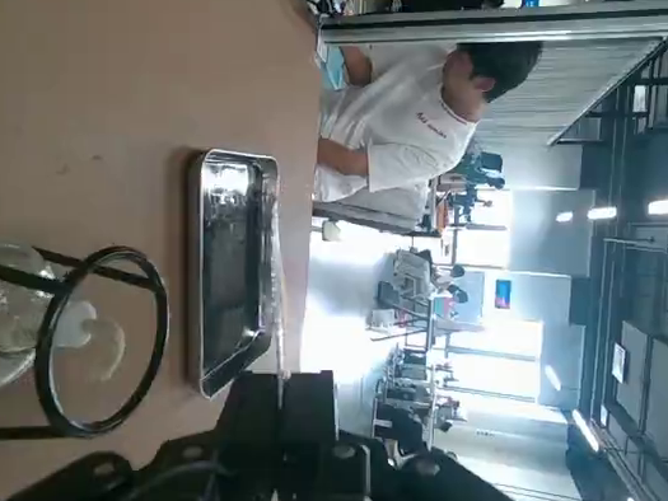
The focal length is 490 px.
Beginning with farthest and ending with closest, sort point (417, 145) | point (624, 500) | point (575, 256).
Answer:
1. point (575, 256)
2. point (624, 500)
3. point (417, 145)

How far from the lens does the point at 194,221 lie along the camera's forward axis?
1.581ft

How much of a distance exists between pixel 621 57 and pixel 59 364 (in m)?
5.300

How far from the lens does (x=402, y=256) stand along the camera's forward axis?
6.284 metres

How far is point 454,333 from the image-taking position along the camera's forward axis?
6309mm

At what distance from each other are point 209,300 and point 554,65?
5070mm

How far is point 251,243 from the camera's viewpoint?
64.6 centimetres

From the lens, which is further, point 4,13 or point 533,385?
point 533,385

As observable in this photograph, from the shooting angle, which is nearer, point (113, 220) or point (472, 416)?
point (113, 220)

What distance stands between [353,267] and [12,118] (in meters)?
4.706

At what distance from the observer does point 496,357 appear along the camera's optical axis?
6.197 metres

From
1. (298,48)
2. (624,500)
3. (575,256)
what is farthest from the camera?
(575,256)

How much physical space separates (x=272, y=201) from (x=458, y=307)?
5.914m

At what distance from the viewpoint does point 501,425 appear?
20.232 feet

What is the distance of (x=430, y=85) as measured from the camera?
57.29 inches

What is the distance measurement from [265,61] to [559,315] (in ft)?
20.122

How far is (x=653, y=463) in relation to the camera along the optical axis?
194.12 inches

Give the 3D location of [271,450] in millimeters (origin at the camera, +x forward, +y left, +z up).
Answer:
(109, 14, -44)

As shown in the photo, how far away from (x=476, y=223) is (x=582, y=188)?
126.7cm

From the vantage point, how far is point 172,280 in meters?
0.475

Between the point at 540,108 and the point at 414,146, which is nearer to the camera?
the point at 414,146

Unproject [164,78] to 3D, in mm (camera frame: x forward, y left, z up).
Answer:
(435, 153, 156)

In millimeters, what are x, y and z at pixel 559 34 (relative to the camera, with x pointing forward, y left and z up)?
(760, -346, 333)
